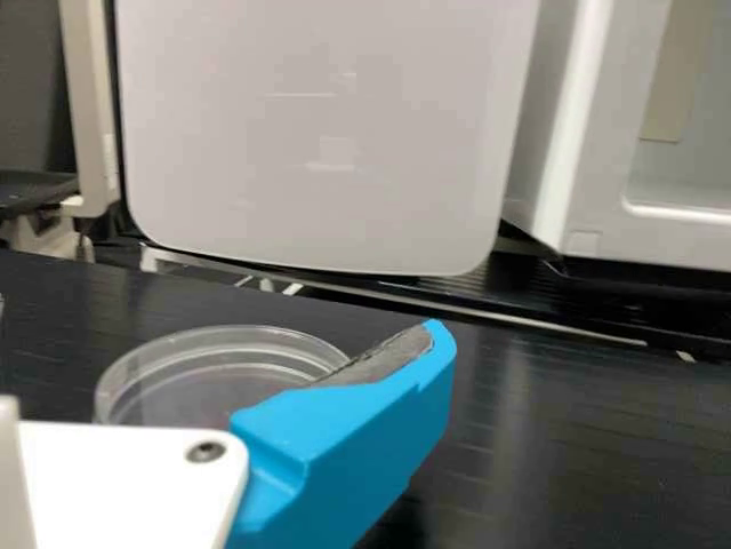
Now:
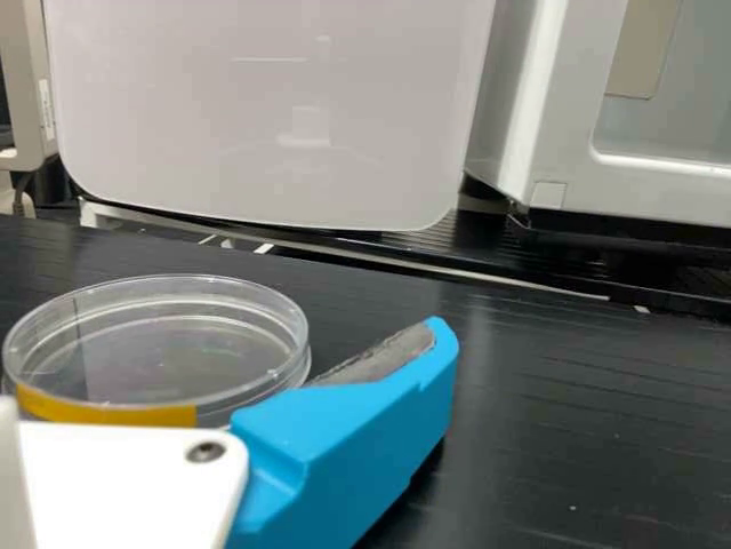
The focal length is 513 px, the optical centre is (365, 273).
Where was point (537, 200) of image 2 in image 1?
[572, 249]
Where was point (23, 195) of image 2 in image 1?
[84, 237]
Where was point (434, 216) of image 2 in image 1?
[471, 261]
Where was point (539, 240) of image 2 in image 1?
[576, 286]
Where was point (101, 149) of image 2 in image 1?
[163, 200]
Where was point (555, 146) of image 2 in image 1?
[588, 198]
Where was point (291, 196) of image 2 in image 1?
[336, 243]
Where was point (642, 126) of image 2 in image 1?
[677, 169]
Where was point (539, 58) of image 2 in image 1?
[571, 116]
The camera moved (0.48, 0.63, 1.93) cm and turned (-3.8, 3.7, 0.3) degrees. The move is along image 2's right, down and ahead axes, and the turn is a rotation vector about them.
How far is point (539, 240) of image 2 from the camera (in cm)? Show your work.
In image 1: (576, 286)
Lens distortion: small
Corrected for the turn = (576, 286) rotated by (3.8, -3.7, -0.3) degrees = (538, 251)
Parallax in y = 251 - 240 = 11 px
Pixels from centre = 251 - 273 = -22 px
Depth = (focal length · move down - pixels from centre · move ahead) / parallax = (513 · 0.63 - (-22) · 1.93) / 11 = (323.19 - (-42.46)) / 11 = 365.65 / 11 = 33.2 cm
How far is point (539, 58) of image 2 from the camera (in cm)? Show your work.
In image 1: (571, 116)
Lens distortion: small
Corrected for the turn = (571, 116) rotated by (3.8, -3.7, -0.3) degrees = (537, 81)
Parallax in y = 81 - 58 = 23 px
Pixels from centre = 81 - 273 = -192 px
Depth = (focal length · move down - pixels from centre · move ahead) / parallax = (513 · 0.63 - (-192) · 1.93) / 23 = (323.19 - (-370.56)) / 23 = 693.75 / 23 = 30.2 cm
